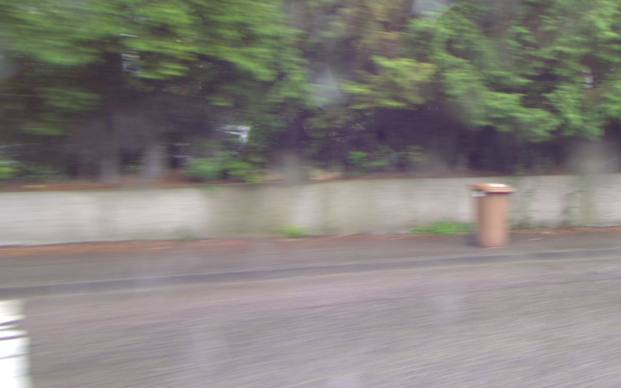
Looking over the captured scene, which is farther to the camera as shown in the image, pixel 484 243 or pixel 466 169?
pixel 466 169

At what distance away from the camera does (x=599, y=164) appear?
11.0m

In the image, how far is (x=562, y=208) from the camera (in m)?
10.2

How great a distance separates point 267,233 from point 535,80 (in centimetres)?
555

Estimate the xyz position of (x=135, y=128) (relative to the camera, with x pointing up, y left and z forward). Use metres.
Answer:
(0.93, 2.56, 7.77)

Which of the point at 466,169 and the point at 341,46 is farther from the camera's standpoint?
the point at 466,169

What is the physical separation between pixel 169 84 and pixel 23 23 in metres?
2.12

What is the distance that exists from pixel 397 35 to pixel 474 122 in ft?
8.23

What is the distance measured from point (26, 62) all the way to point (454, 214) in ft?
23.4

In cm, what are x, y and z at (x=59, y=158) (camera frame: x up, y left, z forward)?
(48, 343, 740)

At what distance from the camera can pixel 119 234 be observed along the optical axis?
741cm

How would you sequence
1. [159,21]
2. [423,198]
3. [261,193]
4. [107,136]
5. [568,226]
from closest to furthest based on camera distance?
[159,21]
[107,136]
[261,193]
[423,198]
[568,226]

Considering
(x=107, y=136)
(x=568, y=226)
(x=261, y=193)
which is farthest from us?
(x=568, y=226)

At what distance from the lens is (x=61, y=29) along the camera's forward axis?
6.23 meters

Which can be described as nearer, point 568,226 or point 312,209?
point 312,209

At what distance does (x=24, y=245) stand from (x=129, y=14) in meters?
3.12

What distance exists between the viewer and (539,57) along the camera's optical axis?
27.8 ft

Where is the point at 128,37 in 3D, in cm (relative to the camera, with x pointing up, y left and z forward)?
(216, 259, 751)

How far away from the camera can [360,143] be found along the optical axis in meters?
9.63

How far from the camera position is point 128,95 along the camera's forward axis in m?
7.73

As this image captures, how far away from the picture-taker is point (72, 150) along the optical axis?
7426 mm

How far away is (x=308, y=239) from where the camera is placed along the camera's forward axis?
8138 mm

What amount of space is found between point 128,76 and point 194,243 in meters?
2.52
